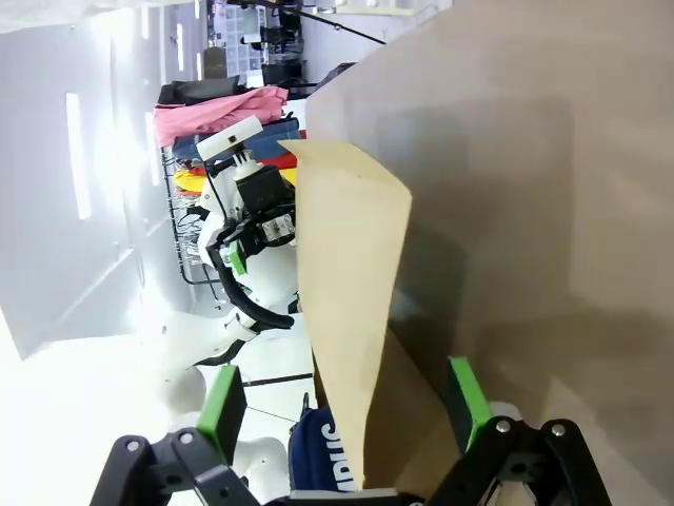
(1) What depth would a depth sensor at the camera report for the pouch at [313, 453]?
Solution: approximately 33.7 cm
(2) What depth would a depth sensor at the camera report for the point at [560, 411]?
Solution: approximately 13.9 cm
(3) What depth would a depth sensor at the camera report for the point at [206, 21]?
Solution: approximately 592.8 cm
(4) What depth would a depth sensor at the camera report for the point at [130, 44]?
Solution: approximately 372.3 cm
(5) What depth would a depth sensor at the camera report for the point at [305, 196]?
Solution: approximately 27.0 cm
